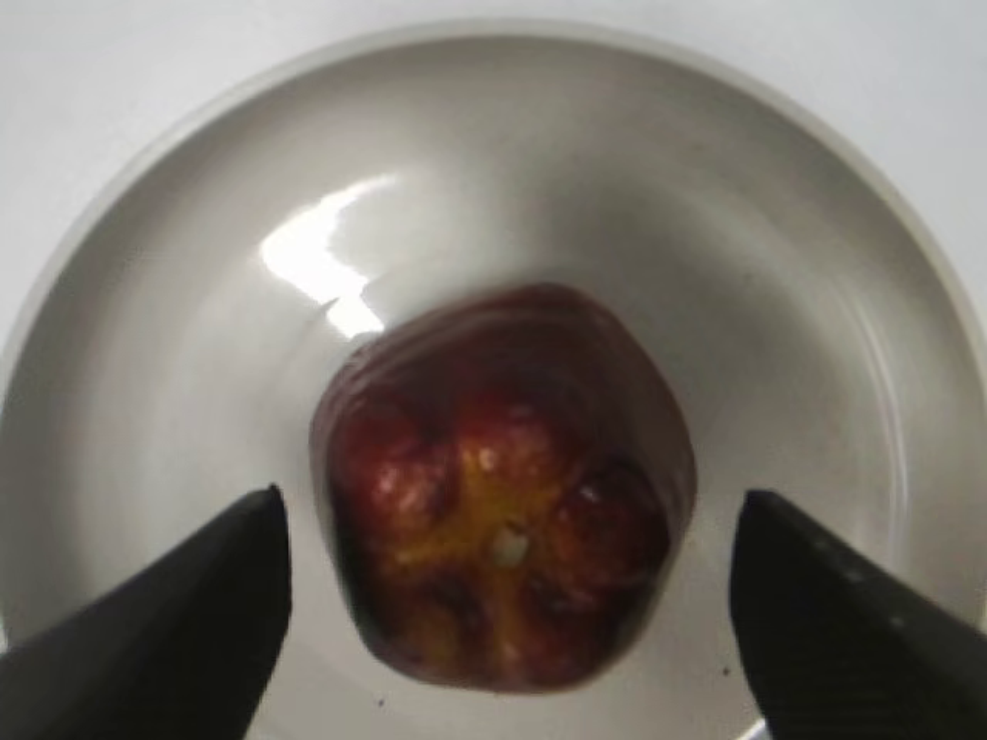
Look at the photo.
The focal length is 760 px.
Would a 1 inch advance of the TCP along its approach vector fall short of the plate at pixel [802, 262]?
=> yes
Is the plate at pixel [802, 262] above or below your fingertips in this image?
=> above
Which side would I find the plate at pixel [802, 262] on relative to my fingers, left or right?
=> right
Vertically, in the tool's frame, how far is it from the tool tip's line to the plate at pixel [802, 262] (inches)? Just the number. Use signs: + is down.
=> -1.2
